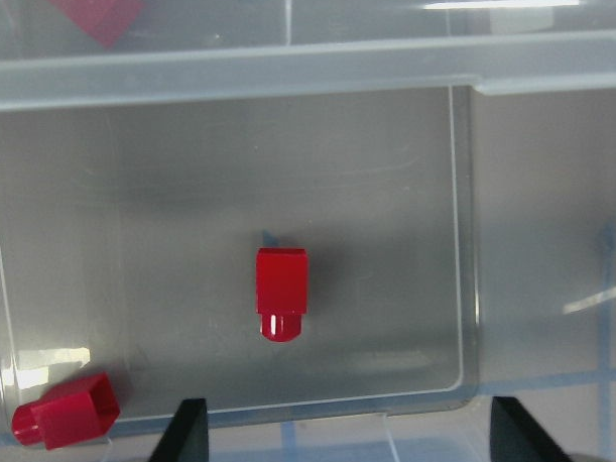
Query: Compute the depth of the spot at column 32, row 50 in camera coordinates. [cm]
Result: The camera is 29.5 cm from the spot at column 32, row 50.
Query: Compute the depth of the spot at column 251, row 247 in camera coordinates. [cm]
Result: The camera is 31.2 cm from the spot at column 251, row 247.
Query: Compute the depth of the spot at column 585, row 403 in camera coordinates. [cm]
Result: The camera is 33.5 cm from the spot at column 585, row 403.
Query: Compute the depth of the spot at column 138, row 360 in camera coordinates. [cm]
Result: The camera is 31.5 cm from the spot at column 138, row 360.
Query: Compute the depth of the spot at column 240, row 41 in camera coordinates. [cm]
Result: The camera is 30.0 cm from the spot at column 240, row 41.
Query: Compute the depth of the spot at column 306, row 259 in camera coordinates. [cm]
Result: The camera is 28.4 cm from the spot at column 306, row 259.
